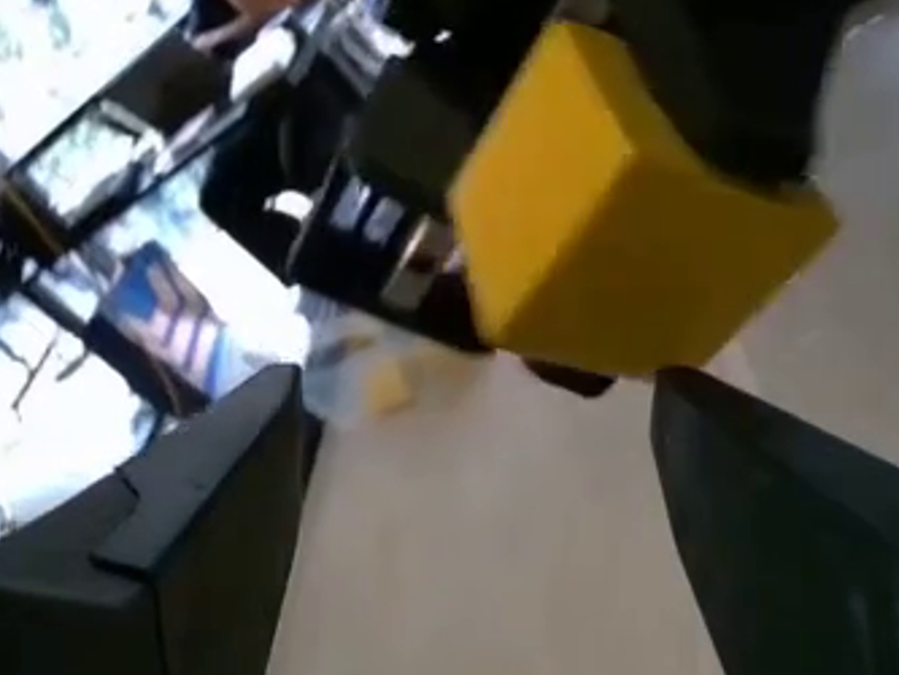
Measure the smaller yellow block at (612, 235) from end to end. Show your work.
Physical size ~ 4.0 cm
Opposite edges: (482, 135), (735, 329)
Apparent size = sqrt((735 - 482)**2 + (329 - 135)**2) = 319 px
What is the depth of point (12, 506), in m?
3.44
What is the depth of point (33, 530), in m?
0.07
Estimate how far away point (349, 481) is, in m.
0.53
